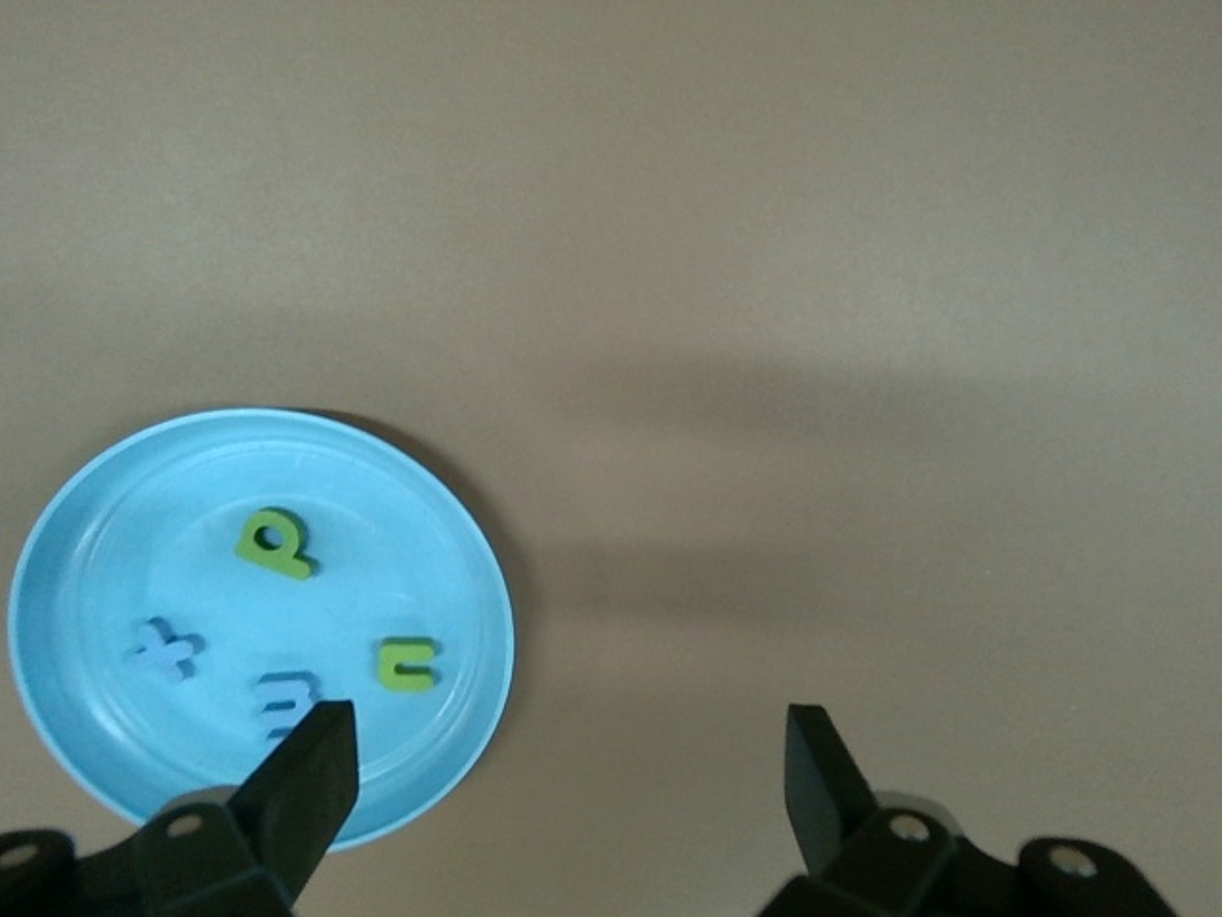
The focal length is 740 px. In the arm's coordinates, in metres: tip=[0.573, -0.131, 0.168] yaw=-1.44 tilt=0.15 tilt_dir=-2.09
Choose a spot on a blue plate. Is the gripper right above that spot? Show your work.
Blue plate: pixel (180, 631)
Where the gripper would land: (548, 537)
Gap right in the image ≈ -0.162 m
Gap up in the image ≈ -0.032 m
Image right, in the arm's axes = (cos(yaw), sin(yaw)) = (cos(-1.44), sin(-1.44)) = (0.130, -0.991)
Image up, in the arm's axes = (-sin(yaw), cos(yaw)) = (0.991, 0.130)
Move = gap right × image right + gap up × image up = -0.162 × (0.130, -0.991) + (-0.032) × (0.991, 0.130) = (-0.053, 0.156) m
Target = tip + move = (0.573, -0.131) + (-0.053, 0.156) = (0.520, 0.025) m
Length of the move = √((-0.053)² + 0.156²) = 0.165 m
Lined up (within 0.02 m)? 0.165 ≥ 0.02, so no
